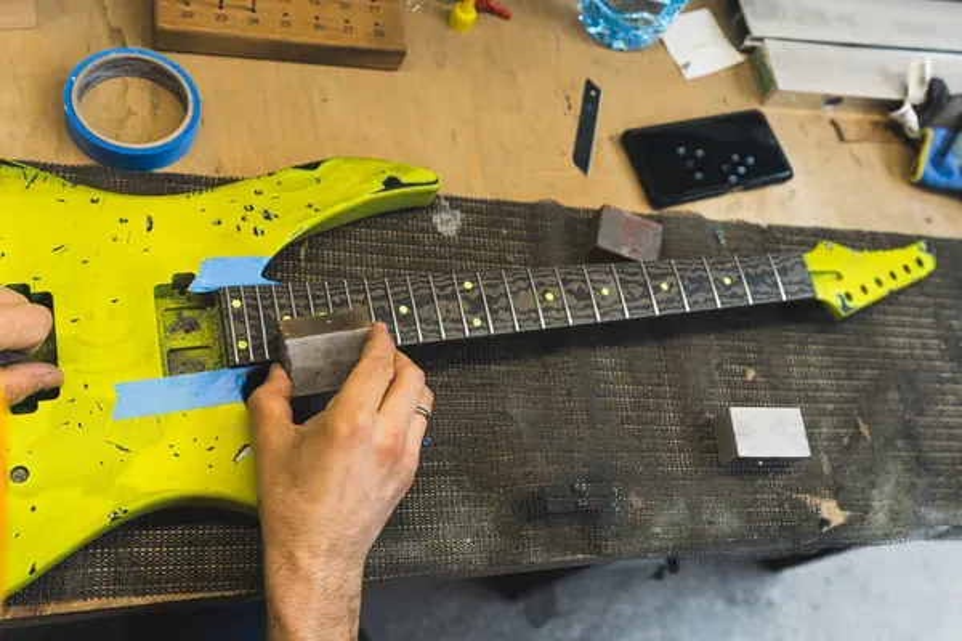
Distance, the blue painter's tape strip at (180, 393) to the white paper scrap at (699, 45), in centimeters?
66.9 centimeters
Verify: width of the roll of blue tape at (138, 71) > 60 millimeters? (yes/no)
Yes
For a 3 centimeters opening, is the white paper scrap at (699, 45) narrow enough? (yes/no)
No
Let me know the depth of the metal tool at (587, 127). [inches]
50.7 inches
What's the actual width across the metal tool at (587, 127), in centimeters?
1.6 centimeters
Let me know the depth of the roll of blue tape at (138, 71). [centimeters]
116.7 centimeters
